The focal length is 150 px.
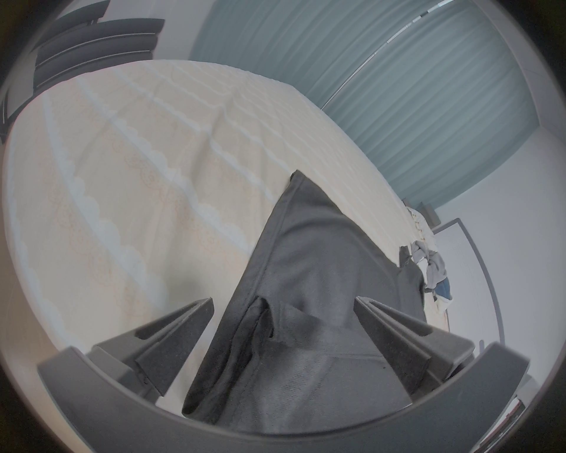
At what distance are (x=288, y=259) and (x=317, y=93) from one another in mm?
1559

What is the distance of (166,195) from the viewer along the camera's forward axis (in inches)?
4.34

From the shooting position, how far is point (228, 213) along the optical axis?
0.462 ft

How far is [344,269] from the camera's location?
19.3cm

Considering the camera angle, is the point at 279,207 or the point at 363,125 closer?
the point at 279,207

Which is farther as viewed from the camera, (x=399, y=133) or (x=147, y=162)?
(x=399, y=133)

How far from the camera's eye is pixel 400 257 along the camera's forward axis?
0.394 m

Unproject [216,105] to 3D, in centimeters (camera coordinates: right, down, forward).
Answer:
(-11.7, -21.5, 21.3)

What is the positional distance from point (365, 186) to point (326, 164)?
0.758 feet

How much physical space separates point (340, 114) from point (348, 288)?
1.526m

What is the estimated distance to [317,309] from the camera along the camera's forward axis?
138mm

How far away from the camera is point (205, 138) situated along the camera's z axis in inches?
6.44

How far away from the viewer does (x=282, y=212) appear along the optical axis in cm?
17.5

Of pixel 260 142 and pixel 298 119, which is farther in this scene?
pixel 298 119

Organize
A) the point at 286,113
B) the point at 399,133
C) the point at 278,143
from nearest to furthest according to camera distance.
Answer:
the point at 278,143
the point at 286,113
the point at 399,133

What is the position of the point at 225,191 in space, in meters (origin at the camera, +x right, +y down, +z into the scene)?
(-0.059, -0.036, 0.149)

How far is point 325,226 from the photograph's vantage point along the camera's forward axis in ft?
0.688

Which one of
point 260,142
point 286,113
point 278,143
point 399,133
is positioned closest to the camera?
point 260,142

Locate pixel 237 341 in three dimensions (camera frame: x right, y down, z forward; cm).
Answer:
(-3.2, 8.0, 9.0)

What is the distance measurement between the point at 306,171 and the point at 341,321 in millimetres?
243

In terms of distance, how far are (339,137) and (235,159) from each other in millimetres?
746

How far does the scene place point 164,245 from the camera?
0.313 ft

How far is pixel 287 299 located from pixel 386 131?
5.425 ft
